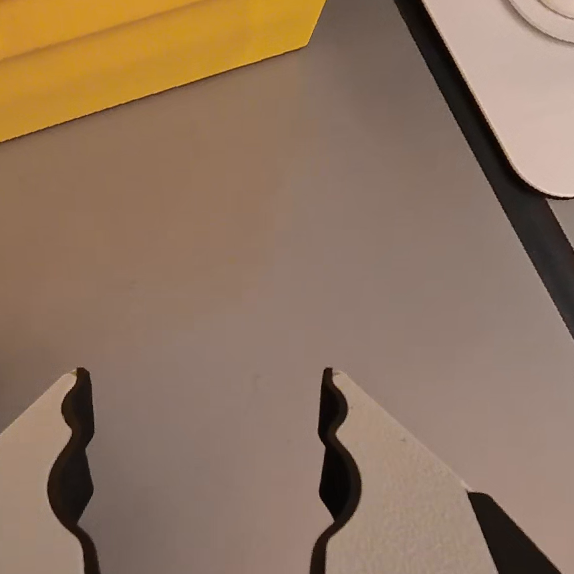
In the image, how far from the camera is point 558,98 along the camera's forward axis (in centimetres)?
33.4

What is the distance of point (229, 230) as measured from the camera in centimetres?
27.2

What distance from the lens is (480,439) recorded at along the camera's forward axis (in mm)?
257

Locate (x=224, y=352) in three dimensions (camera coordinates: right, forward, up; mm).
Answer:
(-30, 248, -32)

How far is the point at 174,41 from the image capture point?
260mm

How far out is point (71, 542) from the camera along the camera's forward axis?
71 millimetres

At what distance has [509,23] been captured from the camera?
0.346 meters

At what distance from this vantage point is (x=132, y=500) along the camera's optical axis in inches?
8.37

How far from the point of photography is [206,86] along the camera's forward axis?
299 millimetres

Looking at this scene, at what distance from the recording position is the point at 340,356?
259mm
